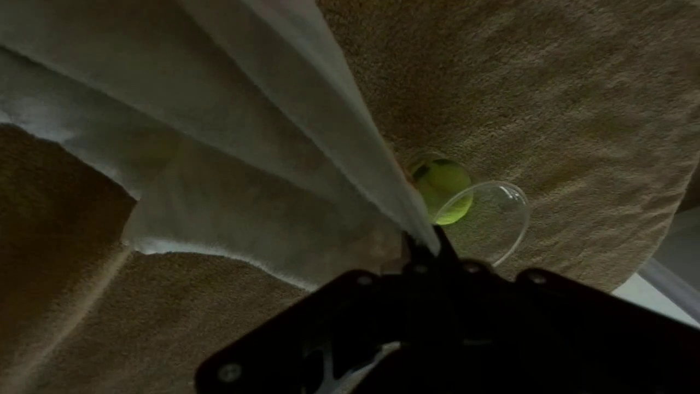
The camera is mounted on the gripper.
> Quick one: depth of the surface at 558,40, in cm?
37.1 cm
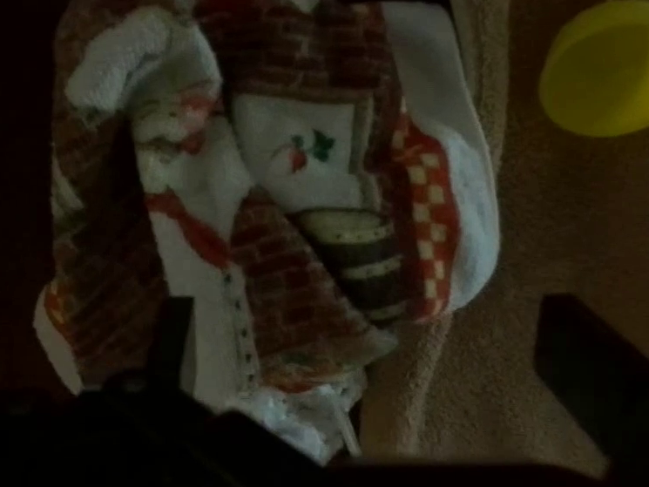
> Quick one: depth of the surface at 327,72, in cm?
23.7 cm
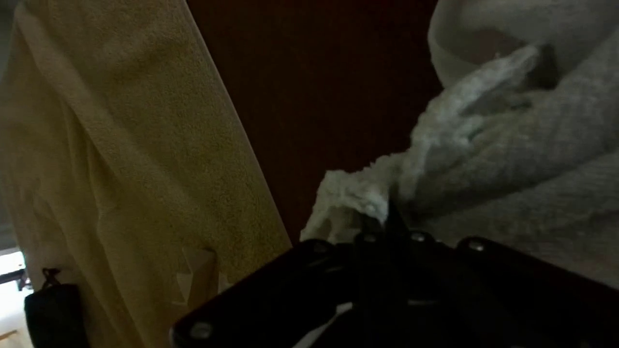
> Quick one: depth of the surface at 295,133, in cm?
25.1 cm
